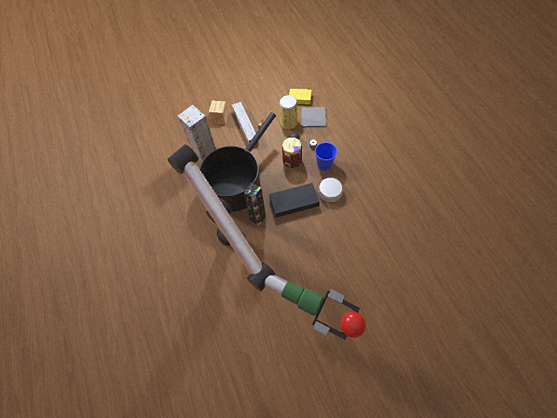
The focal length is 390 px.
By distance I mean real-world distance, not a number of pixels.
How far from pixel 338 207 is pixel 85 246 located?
873mm

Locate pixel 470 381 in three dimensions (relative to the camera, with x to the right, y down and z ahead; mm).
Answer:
(531, 478, 1065)

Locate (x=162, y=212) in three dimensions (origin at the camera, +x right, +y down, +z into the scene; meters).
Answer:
(-0.410, 0.011, 1.359)

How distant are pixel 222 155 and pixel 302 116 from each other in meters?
0.376

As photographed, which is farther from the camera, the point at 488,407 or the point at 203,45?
the point at 203,45

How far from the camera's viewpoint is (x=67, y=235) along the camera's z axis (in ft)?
4.372

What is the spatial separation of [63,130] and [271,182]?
88.5 centimetres

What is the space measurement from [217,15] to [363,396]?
1725 mm

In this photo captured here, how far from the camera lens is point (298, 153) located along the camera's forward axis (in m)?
1.349

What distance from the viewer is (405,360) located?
109.9 cm

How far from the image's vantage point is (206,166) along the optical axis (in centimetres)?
134.6

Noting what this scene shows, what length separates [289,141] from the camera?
135.3cm

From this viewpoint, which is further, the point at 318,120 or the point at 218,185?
the point at 318,120

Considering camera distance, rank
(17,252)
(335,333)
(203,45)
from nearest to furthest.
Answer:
(335,333)
(17,252)
(203,45)

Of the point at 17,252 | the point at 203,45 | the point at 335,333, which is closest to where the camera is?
the point at 335,333

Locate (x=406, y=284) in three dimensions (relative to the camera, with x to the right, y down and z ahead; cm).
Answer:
(39.7, 23.4, 120.0)

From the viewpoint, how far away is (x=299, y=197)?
1325mm

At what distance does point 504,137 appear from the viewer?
1.440 meters

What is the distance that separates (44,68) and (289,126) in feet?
3.805

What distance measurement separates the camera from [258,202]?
1.202 metres

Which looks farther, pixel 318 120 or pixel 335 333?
pixel 318 120

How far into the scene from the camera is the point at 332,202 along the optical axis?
1.345 m

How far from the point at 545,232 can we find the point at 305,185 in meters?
0.799
